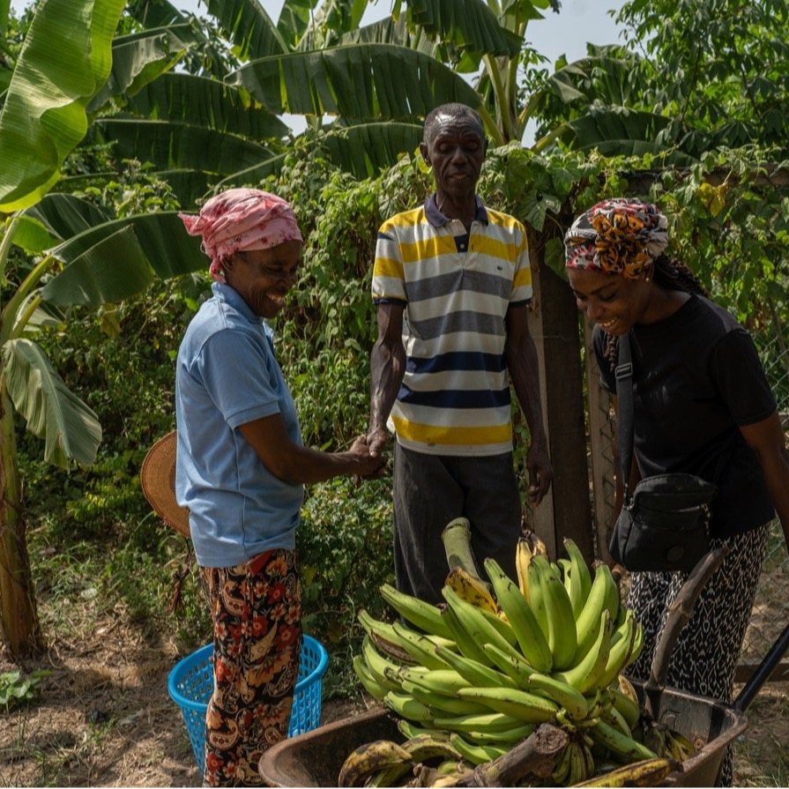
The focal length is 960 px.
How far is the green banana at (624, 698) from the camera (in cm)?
175.3
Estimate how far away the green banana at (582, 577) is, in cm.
194.0
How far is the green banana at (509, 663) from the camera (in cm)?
164.6
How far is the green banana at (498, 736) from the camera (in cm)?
158.8
